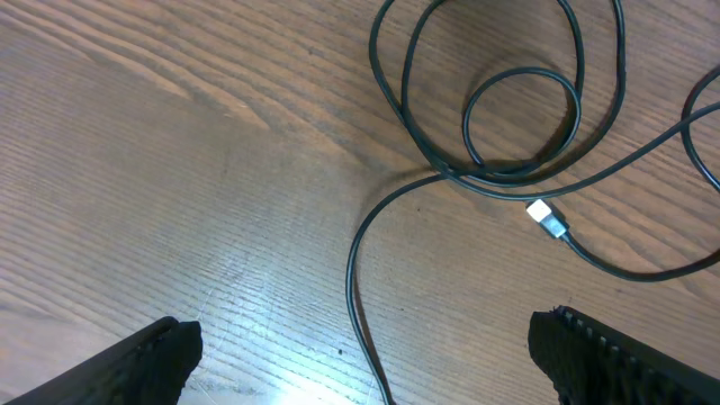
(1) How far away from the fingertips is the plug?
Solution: 22.1 cm.
